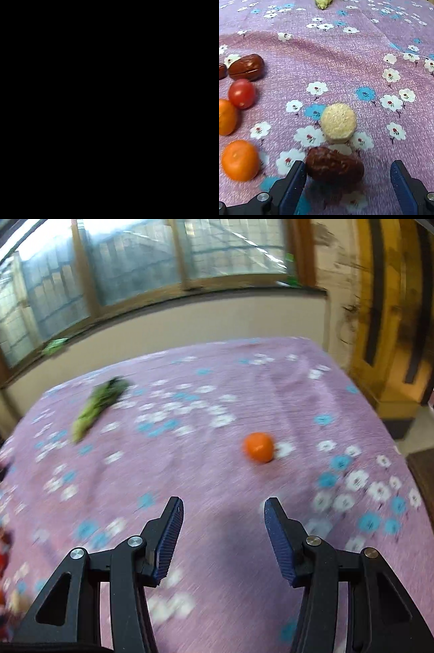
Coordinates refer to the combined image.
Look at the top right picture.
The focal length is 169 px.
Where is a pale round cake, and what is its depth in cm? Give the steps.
Location: (338, 121)
Opposite edges: (320, 124), (356, 122)
Apparent span = sqrt((356 - 320)^2 + (124 - 122)^2) = 36 px
Real span: about 3.0 cm
Distance from the camera = focal length * real span / apparent span = 169 * 3.0 / 36 = 14.1 cm
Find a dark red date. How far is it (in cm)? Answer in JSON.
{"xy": [334, 165], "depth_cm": 11.5}
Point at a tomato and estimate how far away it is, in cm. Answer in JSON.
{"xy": [242, 93], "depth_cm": 13.5}
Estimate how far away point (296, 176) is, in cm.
9.5
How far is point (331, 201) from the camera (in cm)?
11.9
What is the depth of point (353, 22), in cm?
27.5
